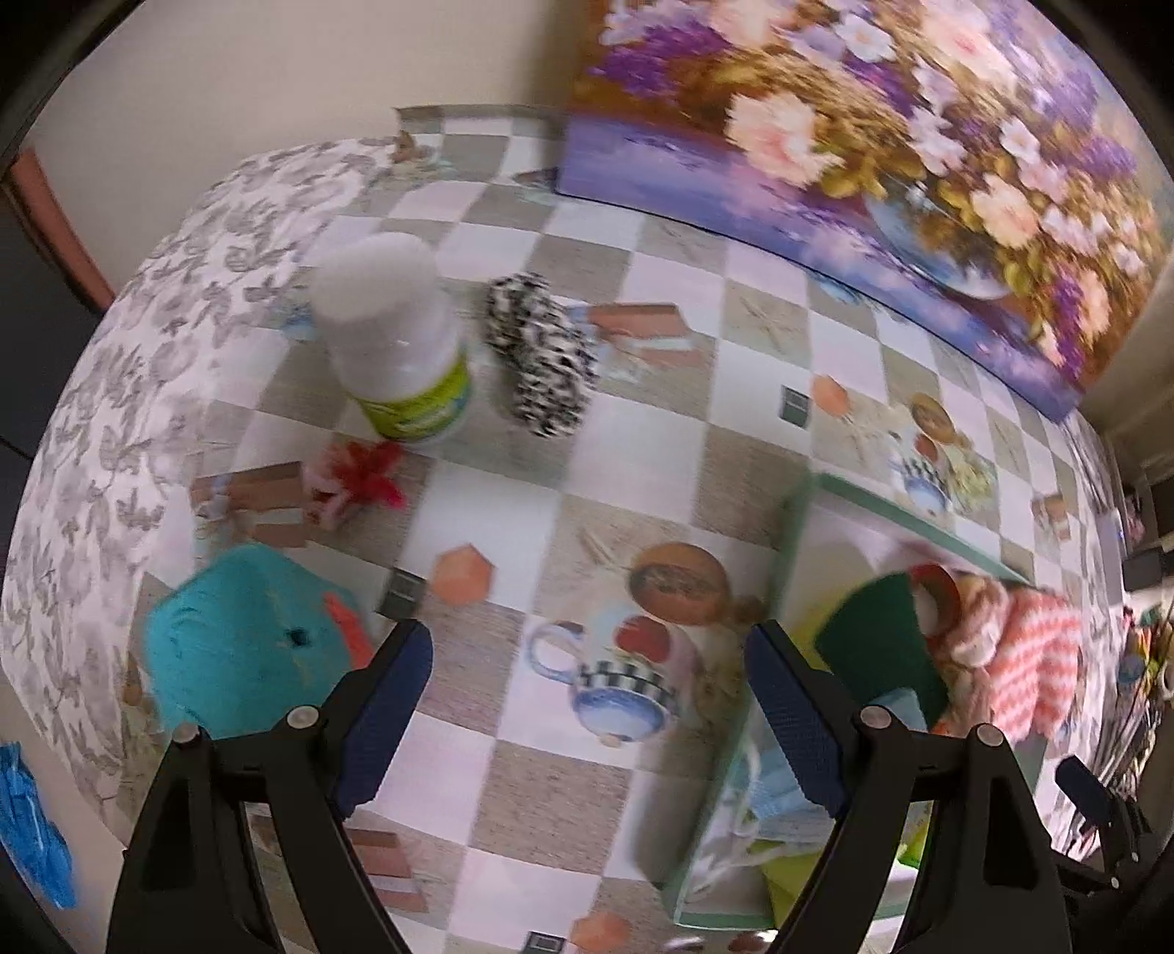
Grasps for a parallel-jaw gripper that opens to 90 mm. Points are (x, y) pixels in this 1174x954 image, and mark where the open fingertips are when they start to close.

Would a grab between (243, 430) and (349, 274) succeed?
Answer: No

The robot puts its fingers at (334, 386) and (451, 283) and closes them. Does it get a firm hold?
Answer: Yes

